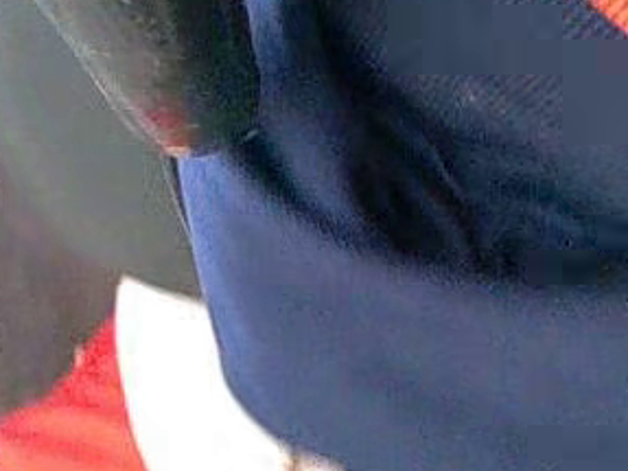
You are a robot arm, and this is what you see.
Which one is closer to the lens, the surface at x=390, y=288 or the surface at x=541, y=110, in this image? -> surface at x=541, y=110
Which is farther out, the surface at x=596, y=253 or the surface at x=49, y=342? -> surface at x=49, y=342
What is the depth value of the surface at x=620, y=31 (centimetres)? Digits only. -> 7.2
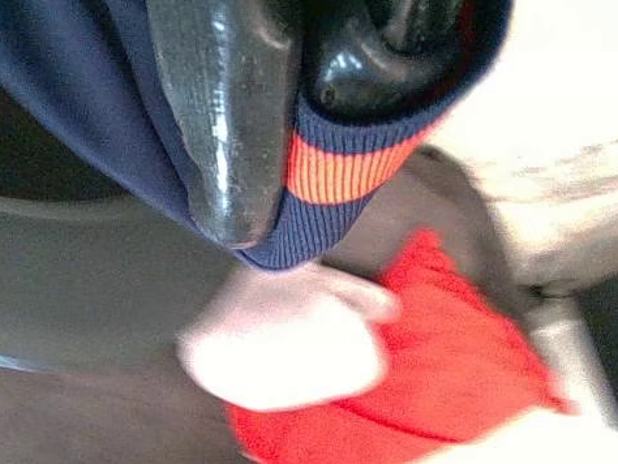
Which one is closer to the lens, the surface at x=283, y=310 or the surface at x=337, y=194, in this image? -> surface at x=337, y=194
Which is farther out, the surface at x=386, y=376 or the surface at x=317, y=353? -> surface at x=386, y=376
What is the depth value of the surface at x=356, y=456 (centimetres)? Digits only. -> 83.8
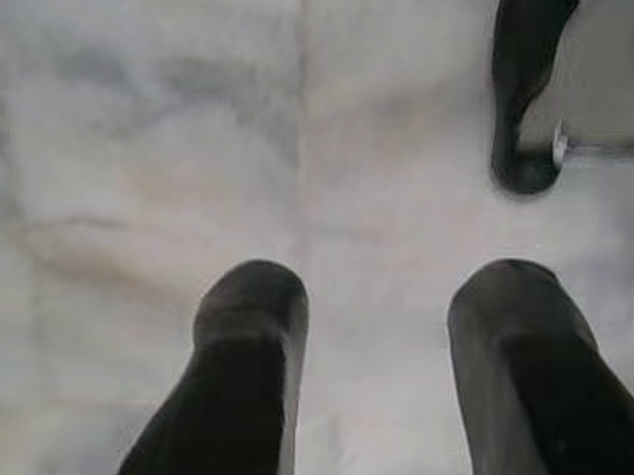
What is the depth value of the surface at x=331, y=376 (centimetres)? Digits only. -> 62.1
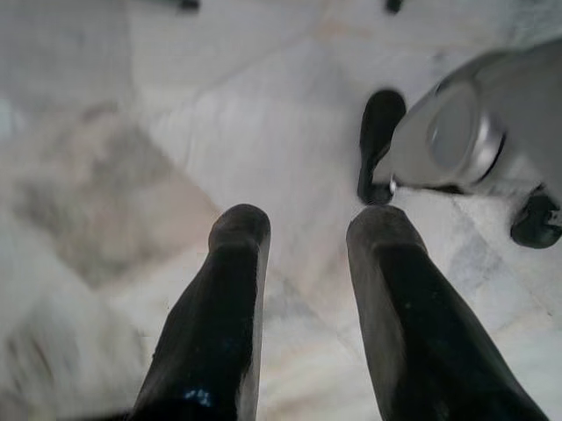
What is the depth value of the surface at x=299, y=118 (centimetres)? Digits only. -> 55.9
